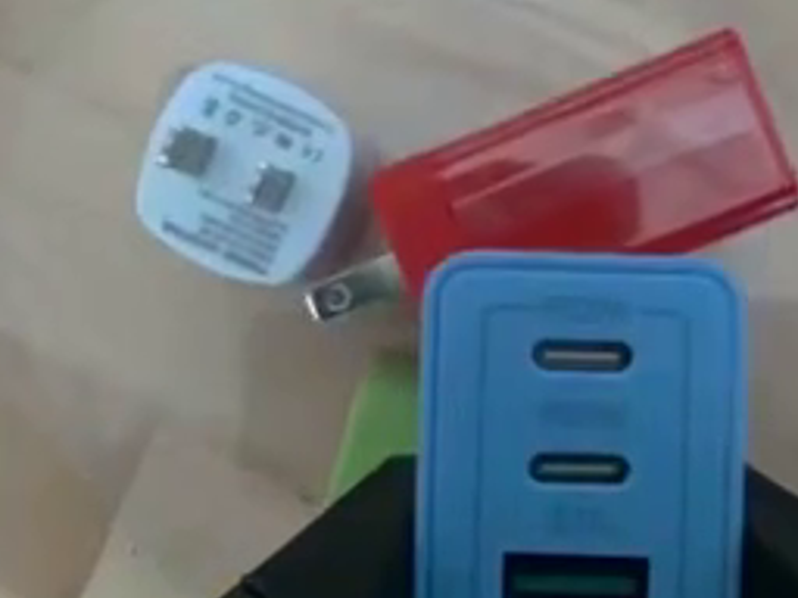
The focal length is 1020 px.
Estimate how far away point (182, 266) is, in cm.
19.1
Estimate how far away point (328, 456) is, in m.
0.19
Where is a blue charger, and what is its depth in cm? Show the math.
Pixel: (581, 362)
Edges: (419, 520), (740, 530)
Apparent size = √((740 − 419)² + (530 − 520)²) = 321 px
Actual size ≈ 2.7 cm
Distance = focal length × actual size / apparent size = 1020 × 2.7 / 321 = 8.6 cm
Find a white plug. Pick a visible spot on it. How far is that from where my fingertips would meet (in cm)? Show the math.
Where the fingertips would meet: at (569, 500), depth ≈ 10.9 cm
White plug: at (247, 160), depth ≈ 14.9 cm
Forward = object depth − fingertip depth = 14.9 − 10.9 = 4.0 cm
Right of the fingertips ≈ -4.3 cm
Down from the fingertips ≈ -4.3 cm
Straight-line distance = √(forward² + right² + down²) = √(4.0² + (-4.3)² + (-4.3)²) = 7.3 cm
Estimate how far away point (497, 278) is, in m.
0.09
